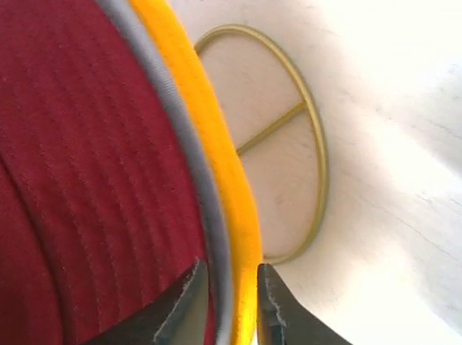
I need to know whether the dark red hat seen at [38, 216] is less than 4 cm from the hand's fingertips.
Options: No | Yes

No

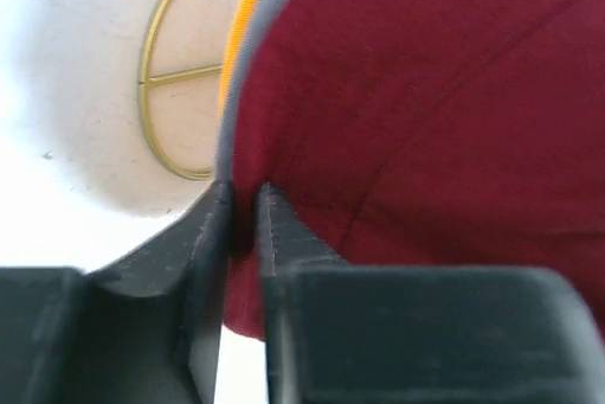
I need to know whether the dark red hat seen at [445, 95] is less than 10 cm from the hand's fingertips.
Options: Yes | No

Yes

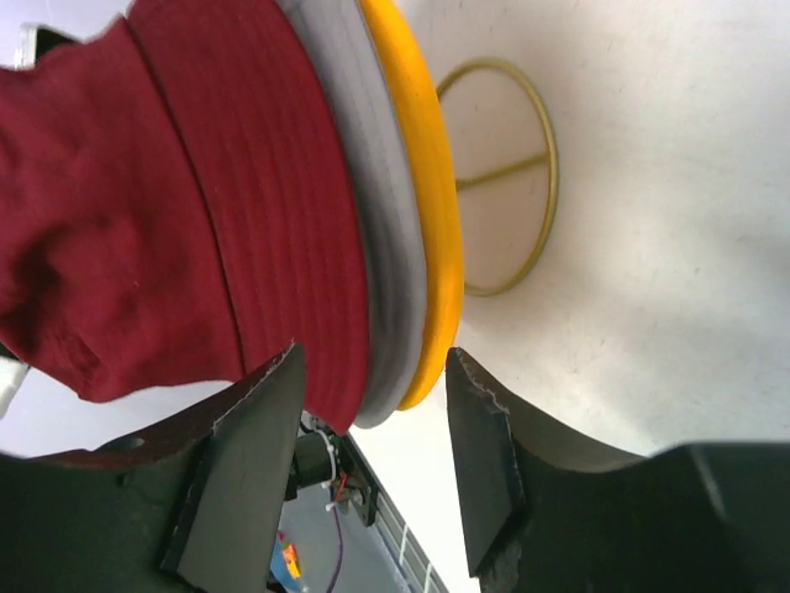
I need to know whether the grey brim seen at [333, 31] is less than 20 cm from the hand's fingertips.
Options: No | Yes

Yes

